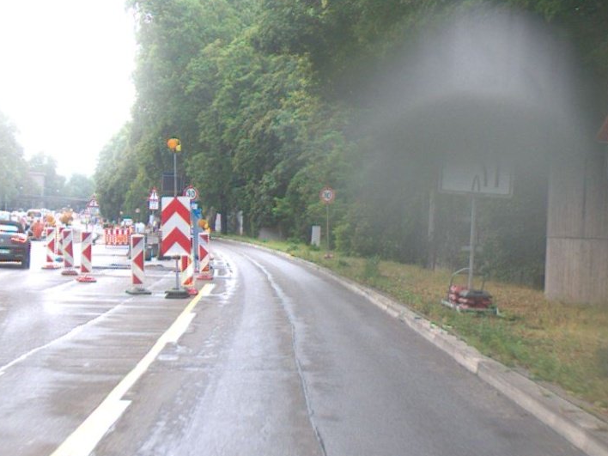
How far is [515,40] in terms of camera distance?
71.1 ft

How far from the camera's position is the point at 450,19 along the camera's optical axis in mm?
22779

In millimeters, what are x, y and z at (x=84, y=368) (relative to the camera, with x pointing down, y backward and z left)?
(1419, -14706, 2317)

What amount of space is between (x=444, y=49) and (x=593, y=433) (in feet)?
54.8

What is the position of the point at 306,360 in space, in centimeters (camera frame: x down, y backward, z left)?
(144, -1583, -3)

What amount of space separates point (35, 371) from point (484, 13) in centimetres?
1117

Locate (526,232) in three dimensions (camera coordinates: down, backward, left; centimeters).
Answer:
(9, -3244, -523)

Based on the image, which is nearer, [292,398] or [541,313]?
[292,398]

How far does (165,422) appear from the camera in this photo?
1067cm

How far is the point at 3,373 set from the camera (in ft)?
45.5

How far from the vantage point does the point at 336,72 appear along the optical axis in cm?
4791

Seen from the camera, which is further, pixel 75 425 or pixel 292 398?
pixel 292 398

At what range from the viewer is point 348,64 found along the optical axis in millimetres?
48420

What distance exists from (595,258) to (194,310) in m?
7.66

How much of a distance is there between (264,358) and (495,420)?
5091 millimetres

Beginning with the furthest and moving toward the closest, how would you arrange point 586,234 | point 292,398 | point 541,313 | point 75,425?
point 586,234 > point 541,313 > point 292,398 > point 75,425

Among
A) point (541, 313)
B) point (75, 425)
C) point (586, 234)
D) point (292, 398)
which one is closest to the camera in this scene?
point (75, 425)

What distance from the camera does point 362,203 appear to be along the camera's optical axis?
6324 cm

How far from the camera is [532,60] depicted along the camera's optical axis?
2210cm

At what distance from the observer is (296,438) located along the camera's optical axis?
10.00 metres

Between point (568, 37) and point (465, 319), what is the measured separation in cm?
610

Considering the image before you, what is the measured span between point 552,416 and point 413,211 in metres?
48.7
